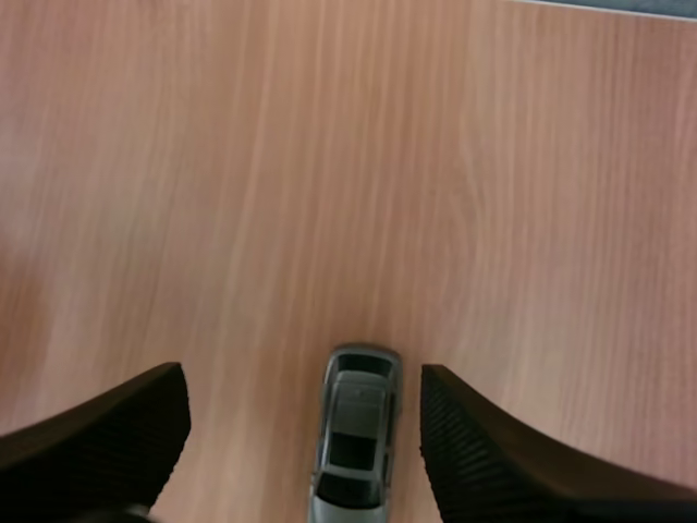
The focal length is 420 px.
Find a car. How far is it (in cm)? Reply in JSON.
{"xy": [362, 389], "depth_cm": 13.2}
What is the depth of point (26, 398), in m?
0.15
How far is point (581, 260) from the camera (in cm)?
15.5
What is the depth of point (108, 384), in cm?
15.4
